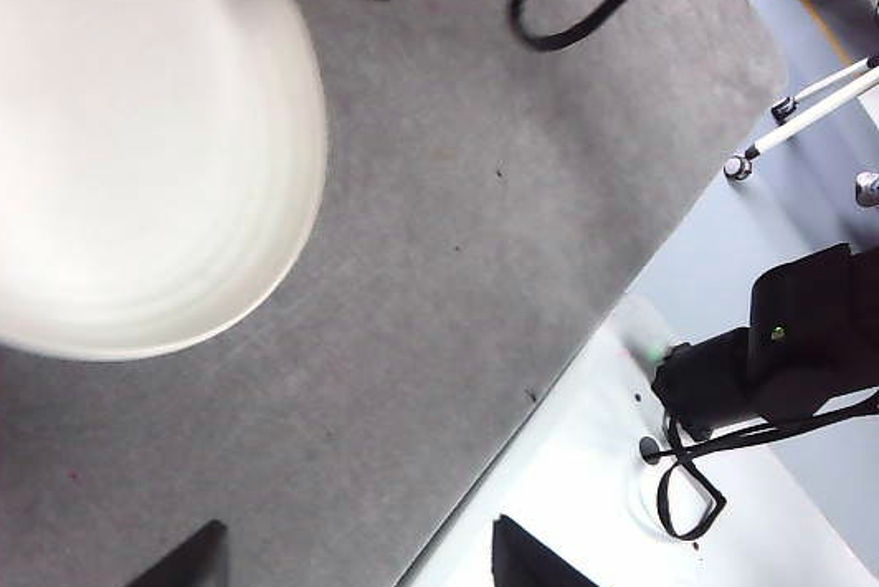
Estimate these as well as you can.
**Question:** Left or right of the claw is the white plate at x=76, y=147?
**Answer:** Left, judging by the image.

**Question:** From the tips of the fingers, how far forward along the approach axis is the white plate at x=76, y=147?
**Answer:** Something like 19.8 cm.

